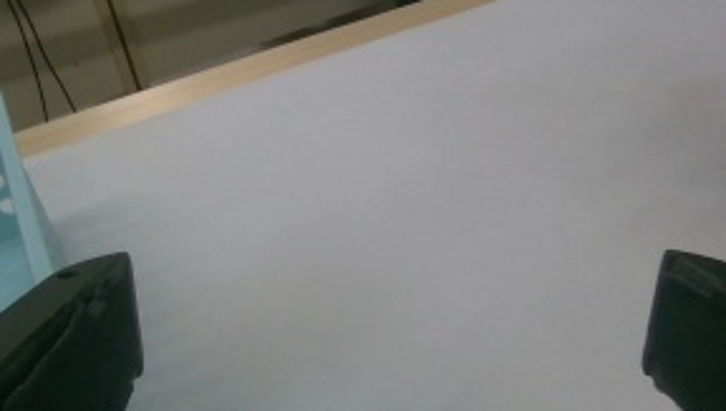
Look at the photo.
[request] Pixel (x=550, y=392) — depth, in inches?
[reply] It's roughly 8.0 in from the lens.
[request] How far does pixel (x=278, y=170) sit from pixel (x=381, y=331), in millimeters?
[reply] The distance is about 140 mm.
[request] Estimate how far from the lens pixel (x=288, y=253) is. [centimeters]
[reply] Estimated at 27.2 cm.
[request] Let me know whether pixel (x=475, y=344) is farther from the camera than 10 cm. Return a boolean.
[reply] True
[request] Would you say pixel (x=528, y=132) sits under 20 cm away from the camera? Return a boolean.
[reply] False
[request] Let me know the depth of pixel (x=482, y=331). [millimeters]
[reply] Approximately 228 mm.
